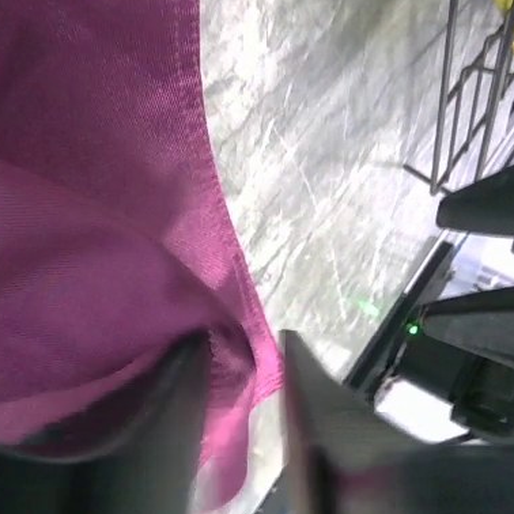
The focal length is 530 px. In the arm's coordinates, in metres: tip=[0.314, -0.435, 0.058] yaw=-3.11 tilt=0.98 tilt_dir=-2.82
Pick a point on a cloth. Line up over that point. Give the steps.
Cloth: pixel (30, 226)
Spot straight below the gripper: (226, 328)
Offset right in the picture ≈ -0.038 m
Offset up in the picture ≈ 0.046 m
Picture right, in the arm's axes = (cos(yaw), sin(yaw)) = (cos(-3.11), sin(-3.11)) = (-1.000, -0.032)
Picture up, in the arm's axes = (-sin(yaw), cos(yaw)) = (0.032, -1.000)
Move = offset right · picture right + offset up · picture up = -0.038 · (-1.000, -0.032) + 0.046 · (0.032, -1.000) = (0.039, -0.045) m
New position = tip + move = (0.314, -0.435) + (0.039, -0.045) = (0.353, -0.480) m
Length of the move = √(0.039² + (-0.045)²) = 0.060 m
Lined up before moving (within 0.02 m)? 0.060 ≥ 0.02, so no
